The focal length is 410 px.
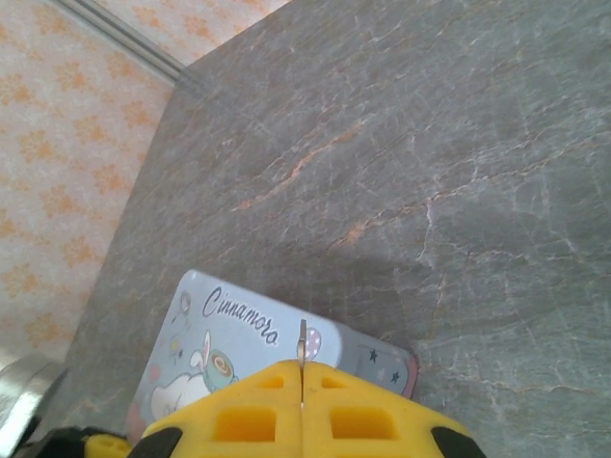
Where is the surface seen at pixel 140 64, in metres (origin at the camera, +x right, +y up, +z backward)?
(-0.325, 0.323, -0.794)

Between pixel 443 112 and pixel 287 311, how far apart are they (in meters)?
0.187

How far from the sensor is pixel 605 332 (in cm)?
18.1

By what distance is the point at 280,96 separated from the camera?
18.62 inches

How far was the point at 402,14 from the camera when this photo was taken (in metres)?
0.370

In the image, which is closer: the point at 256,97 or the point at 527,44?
the point at 527,44

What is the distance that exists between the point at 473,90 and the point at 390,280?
5.71 inches

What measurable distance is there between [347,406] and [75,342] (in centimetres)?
70.1

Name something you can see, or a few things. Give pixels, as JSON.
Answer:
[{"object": "thin silvery key", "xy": [301, 339]}]

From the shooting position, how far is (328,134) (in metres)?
0.379

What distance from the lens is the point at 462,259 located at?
0.242m

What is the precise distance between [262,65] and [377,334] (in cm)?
41.0

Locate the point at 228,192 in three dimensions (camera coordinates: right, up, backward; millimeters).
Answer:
(-90, 42, -472)

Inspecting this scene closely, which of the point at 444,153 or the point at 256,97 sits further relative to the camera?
the point at 256,97

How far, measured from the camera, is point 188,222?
516mm

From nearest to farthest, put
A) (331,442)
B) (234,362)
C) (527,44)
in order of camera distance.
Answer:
1. (331,442)
2. (234,362)
3. (527,44)

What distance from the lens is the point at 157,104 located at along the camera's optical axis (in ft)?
2.691

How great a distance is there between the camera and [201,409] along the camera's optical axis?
0.070 meters
